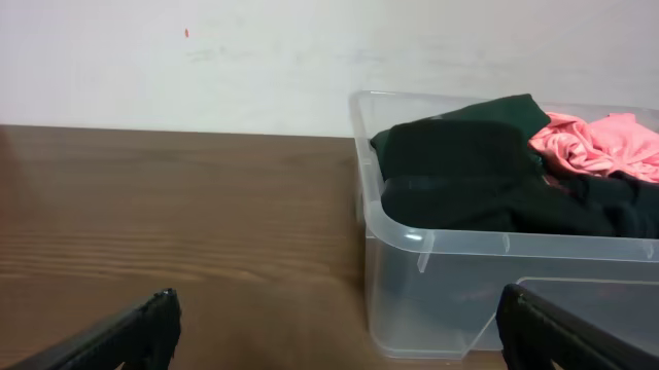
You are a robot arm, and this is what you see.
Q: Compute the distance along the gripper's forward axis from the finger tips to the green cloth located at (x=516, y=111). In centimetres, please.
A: 25.0
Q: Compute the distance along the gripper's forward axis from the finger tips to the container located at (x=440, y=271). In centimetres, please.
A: 8.2
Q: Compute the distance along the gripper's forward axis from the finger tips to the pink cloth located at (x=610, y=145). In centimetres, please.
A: 25.1
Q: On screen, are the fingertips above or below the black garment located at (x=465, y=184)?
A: below
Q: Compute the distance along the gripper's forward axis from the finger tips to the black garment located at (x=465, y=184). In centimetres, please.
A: 15.5
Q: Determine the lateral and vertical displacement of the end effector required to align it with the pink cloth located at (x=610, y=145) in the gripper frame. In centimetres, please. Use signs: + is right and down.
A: 28.4, 3.9
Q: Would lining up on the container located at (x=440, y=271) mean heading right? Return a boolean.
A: true
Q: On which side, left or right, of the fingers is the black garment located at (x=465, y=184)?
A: right
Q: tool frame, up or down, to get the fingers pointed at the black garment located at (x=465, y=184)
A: down
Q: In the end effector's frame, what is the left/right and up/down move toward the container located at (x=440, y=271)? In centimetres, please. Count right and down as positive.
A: 6.4, 5.8
